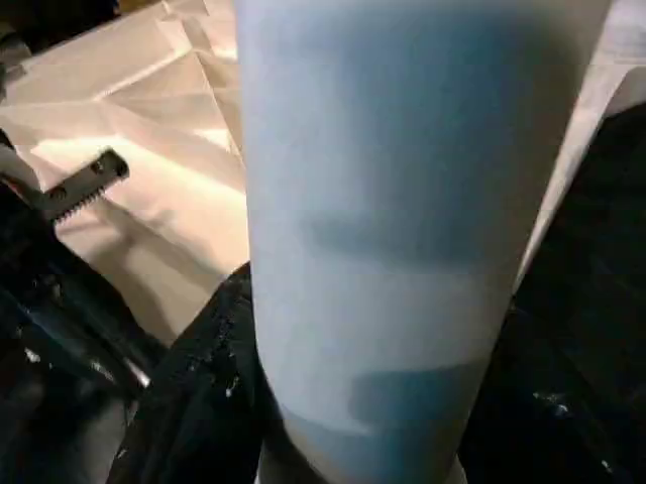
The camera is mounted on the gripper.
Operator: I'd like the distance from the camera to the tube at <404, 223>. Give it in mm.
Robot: Roughly 47 millimetres.
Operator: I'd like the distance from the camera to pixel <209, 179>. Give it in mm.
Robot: Roughly 375 millimetres.
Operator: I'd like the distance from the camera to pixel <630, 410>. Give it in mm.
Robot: Roughly 160 millimetres.
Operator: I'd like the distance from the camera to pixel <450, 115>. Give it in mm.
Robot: Roughly 41 millimetres.
